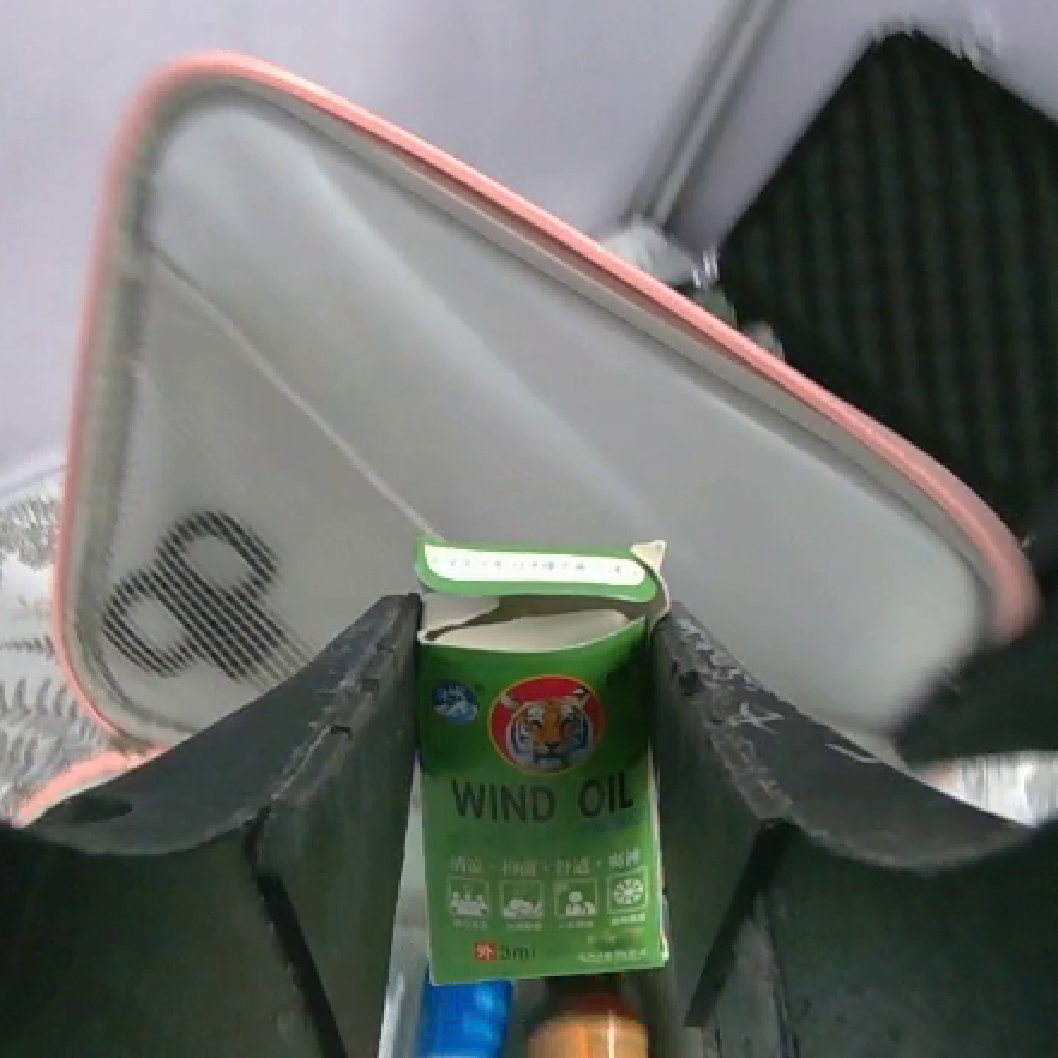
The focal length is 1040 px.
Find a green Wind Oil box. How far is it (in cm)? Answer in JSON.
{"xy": [540, 792], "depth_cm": 13.4}
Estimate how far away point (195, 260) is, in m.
0.268
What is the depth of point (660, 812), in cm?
12.4
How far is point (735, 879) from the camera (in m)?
0.077
